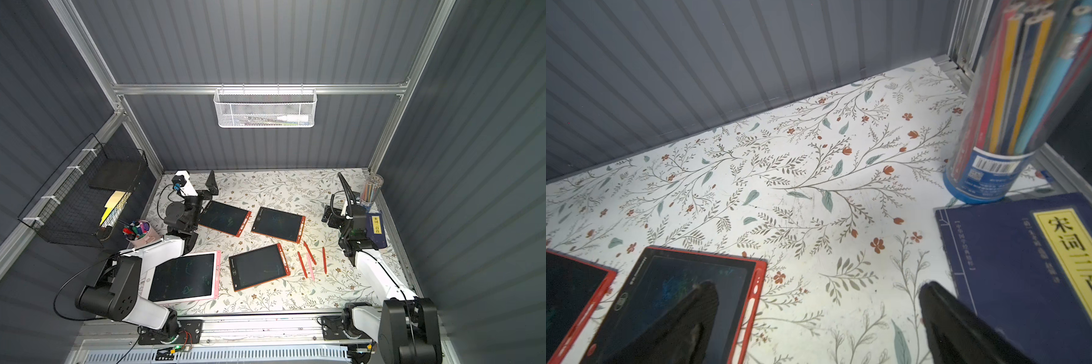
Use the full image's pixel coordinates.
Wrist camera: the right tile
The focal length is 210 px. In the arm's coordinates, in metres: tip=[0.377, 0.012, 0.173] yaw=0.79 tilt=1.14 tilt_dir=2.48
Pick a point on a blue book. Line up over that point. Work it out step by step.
Blue book: pixel (1036, 265)
Spot straight below the gripper: (861, 324)
Error right in the picture ~ 0.167 m
Error up in the picture ~ 0.039 m
Picture right, in the arm's axes = (cos(yaw), sin(yaw)) = (cos(0.79), sin(0.79)) = (0.704, 0.710)
Picture up, in the arm's axes = (-sin(yaw), cos(yaw)) = (-0.710, 0.704)
Move = error right * picture right + error up * picture up = 0.167 * (0.704, 0.710) + 0.039 * (-0.710, 0.704) = (0.090, 0.146) m
Goal = tip + move = (0.377, 0.012) + (0.090, 0.146) = (0.467, 0.158) m
Distance to move = sqrt(0.090**2 + 0.146**2) = 0.172 m
Lined up before the move (within 0.02 m)? 0.172 >= 0.02, so no
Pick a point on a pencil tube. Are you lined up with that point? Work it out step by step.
Pencil tube: pixel (1015, 106)
Spot straight below the gripper: (861, 324)
Error right in the picture ~ 0.142 m
Error up in the picture ~ 0.115 m
Picture right, in the arm's axes = (cos(yaw), sin(yaw)) = (cos(0.79), sin(0.79)) = (0.704, 0.710)
Picture up, in the arm's axes = (-sin(yaw), cos(yaw)) = (-0.710, 0.704)
Move = error right * picture right + error up * picture up = 0.142 * (0.704, 0.710) + 0.115 * (-0.710, 0.704) = (0.018, 0.182) m
Goal = tip + move = (0.377, 0.012) + (0.018, 0.182) = (0.395, 0.194) m
Distance to move = sqrt(0.018**2 + 0.182**2) = 0.183 m
Lined up (within 0.02 m)? 0.183 >= 0.02, so no
